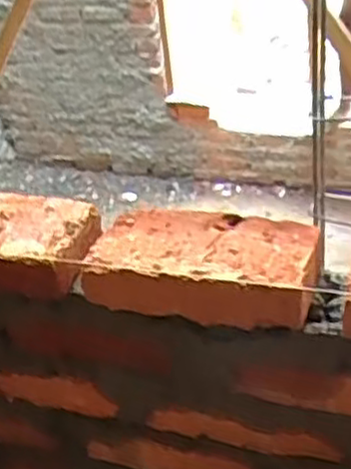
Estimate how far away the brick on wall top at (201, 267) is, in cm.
64.9
